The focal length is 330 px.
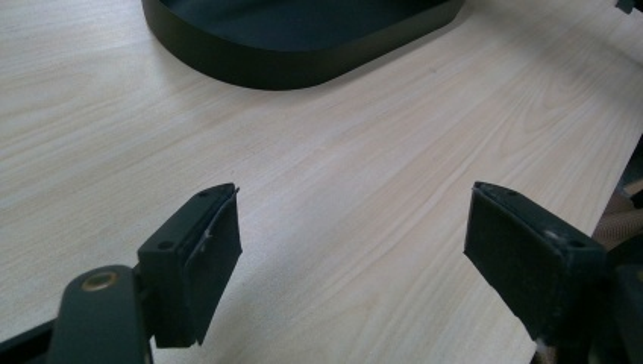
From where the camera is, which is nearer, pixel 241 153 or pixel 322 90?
pixel 241 153

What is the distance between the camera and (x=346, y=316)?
0.465ft

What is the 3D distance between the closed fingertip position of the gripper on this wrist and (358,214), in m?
0.058

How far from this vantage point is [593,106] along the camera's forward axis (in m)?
0.279

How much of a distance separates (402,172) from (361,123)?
1.55 inches

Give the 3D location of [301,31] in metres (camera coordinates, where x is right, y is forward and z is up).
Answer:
(-0.013, 0.233, 0.107)

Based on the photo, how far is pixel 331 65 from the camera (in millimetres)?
202

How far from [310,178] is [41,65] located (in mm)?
150

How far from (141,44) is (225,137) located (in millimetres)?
81

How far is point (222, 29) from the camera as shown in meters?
0.214

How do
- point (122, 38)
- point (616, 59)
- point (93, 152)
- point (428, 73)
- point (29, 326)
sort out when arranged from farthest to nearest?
point (616, 59), point (428, 73), point (122, 38), point (93, 152), point (29, 326)

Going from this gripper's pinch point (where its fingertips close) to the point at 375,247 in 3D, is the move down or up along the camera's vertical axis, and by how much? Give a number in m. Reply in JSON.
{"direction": "down", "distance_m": 0.026}

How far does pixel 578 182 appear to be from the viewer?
0.733 ft

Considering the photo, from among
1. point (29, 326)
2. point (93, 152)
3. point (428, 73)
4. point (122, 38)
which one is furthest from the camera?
point (428, 73)

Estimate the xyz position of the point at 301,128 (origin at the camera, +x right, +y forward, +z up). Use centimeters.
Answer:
(-1.1, 18.9, 3.1)

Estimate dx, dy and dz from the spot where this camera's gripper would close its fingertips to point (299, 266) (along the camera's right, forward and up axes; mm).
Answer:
(-20, 36, -32)

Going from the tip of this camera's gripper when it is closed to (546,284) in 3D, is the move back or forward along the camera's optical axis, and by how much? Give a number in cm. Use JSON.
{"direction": "back", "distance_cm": 4.4}

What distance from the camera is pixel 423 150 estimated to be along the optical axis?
20.3 centimetres

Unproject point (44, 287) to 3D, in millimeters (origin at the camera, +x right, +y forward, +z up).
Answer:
(-102, 121, -39)

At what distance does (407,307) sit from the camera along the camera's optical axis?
15.0 centimetres

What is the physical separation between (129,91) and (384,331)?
0.174 m

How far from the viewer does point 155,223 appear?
14.2 centimetres

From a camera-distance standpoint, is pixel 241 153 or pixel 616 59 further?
pixel 616 59

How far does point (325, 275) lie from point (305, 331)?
0.025 meters

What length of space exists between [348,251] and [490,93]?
18.2 centimetres

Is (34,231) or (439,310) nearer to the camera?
(34,231)

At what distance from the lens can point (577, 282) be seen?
0.065 meters
